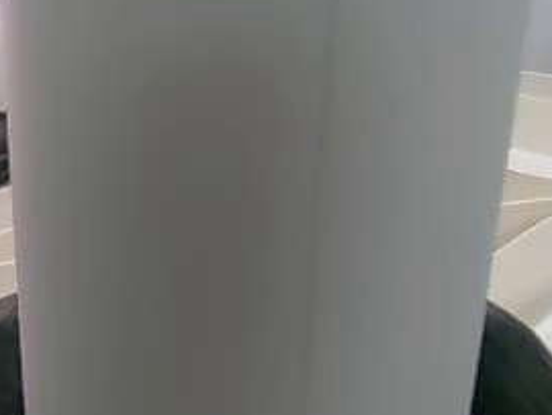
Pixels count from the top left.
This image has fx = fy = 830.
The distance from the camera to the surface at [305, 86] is 54 mm.
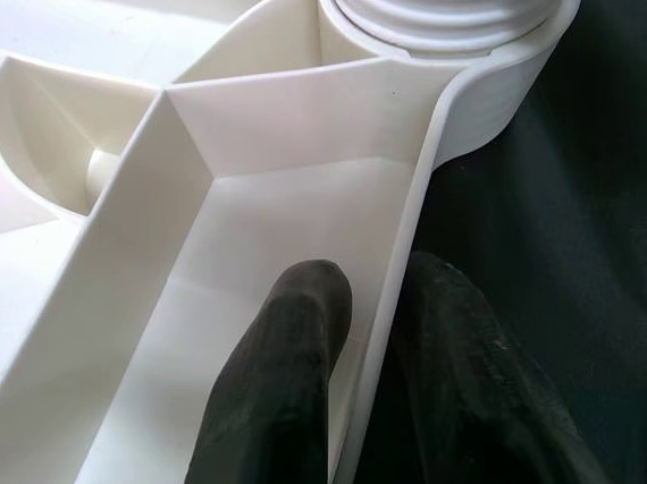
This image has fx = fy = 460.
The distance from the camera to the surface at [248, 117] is 108 mm.
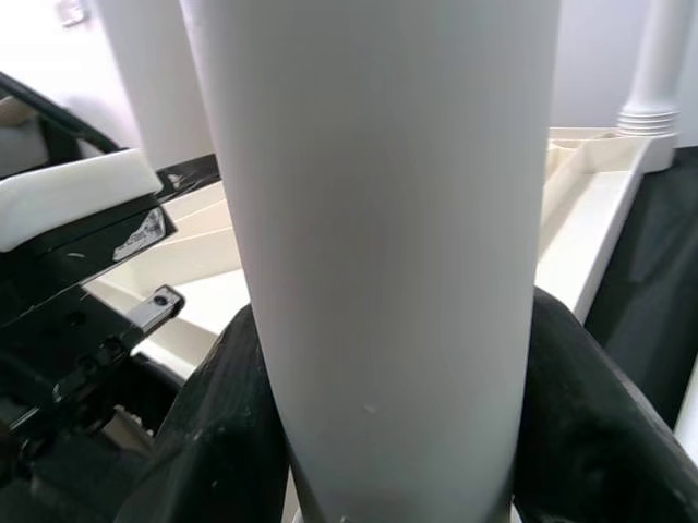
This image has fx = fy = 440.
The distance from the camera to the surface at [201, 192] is 431 mm.
